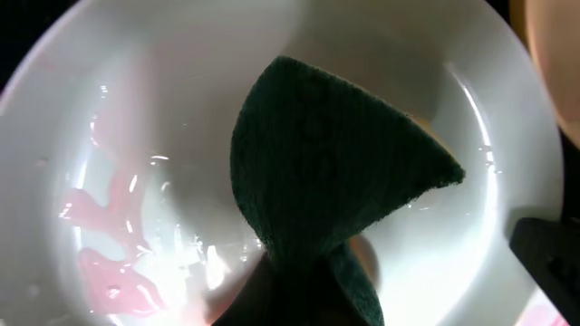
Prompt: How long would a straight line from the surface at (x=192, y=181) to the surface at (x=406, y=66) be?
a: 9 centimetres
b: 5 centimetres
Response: a

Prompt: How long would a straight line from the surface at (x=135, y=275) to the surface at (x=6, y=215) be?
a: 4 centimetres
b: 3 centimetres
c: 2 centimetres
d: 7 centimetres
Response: a

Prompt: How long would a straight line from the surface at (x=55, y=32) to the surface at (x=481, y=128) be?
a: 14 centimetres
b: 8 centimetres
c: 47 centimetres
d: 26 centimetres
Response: a

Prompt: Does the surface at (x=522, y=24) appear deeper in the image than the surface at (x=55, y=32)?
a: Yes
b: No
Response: a

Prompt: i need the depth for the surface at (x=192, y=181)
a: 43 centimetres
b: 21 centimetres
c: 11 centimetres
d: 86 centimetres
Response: c

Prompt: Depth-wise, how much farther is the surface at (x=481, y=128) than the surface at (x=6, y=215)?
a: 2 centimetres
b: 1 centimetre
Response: a

